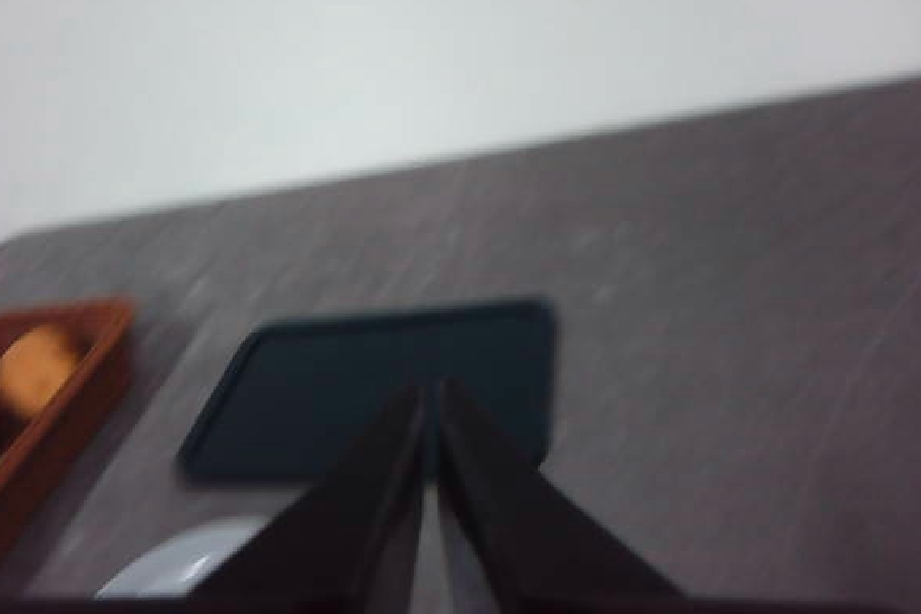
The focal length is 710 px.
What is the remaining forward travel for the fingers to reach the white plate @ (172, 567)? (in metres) Around 0.226 m to go.
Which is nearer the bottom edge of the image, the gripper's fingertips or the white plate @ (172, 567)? The white plate @ (172, 567) is nearer the bottom of the image than the gripper's fingertips.
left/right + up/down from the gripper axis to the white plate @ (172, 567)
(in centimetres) Move 15.3 cm to the left and 27.3 cm down.
